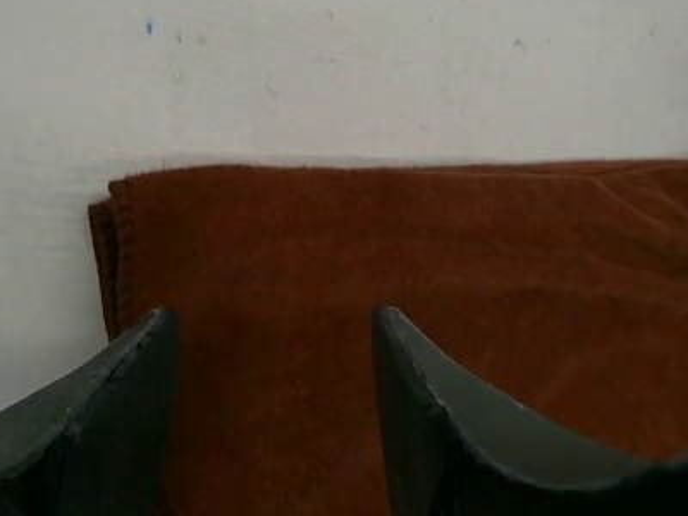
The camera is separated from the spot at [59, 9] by 20.7 centimeters.
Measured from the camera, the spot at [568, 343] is 27.2 centimeters away.
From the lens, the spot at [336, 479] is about 22.8 centimeters away.
